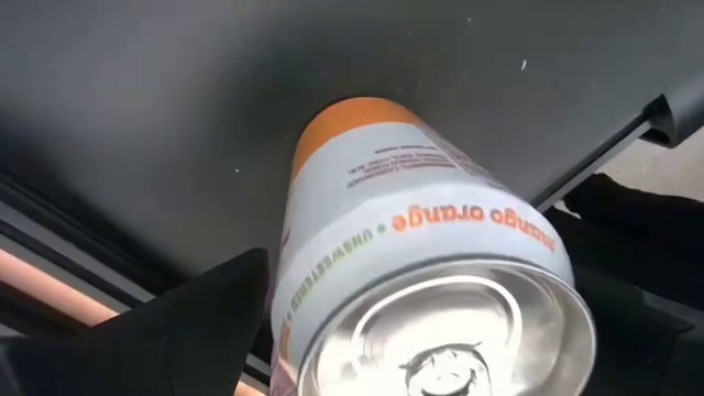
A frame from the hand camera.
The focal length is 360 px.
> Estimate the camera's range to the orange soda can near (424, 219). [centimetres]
7.1 cm
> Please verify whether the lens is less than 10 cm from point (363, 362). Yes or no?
Yes
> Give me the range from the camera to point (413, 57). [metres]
0.163 m
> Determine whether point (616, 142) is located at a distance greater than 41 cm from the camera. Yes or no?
No
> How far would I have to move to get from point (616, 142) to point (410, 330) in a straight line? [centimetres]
19.1 cm
